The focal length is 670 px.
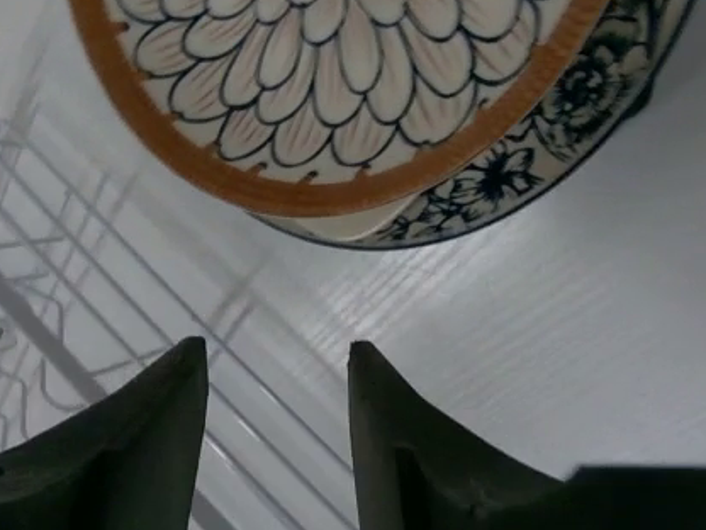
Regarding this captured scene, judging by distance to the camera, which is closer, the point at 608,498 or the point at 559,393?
the point at 608,498

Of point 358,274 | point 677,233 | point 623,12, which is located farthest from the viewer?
point 358,274

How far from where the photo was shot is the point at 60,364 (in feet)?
1.357

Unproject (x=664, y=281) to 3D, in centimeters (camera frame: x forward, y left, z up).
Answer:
(25.0, -11.3, -0.6)

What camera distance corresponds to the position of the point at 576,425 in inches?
10.96

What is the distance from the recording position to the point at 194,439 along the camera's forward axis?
130mm

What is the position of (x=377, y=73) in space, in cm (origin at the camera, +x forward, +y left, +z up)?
(22.9, -0.8, 6.5)

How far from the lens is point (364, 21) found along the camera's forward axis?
0.230 m

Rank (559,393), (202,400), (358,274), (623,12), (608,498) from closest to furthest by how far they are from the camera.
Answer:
(608,498), (202,400), (623,12), (559,393), (358,274)

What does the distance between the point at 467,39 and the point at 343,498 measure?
0.768ft

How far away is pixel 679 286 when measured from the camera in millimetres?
249

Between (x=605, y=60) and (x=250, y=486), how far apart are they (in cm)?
28.1

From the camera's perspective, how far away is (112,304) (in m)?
0.378

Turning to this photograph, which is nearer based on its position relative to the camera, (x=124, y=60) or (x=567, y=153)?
(x=567, y=153)

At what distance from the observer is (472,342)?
0.947 ft

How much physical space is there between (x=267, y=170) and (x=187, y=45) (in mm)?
64

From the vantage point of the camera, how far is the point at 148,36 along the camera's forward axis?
25.1 cm

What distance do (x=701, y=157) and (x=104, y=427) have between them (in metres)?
0.219

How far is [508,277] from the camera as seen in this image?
27.5 centimetres

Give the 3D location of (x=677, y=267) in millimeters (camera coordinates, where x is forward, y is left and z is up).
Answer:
(247, -116, -1)

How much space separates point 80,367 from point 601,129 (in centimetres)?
33.4

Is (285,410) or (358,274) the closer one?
(358,274)

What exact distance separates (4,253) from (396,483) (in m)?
0.408
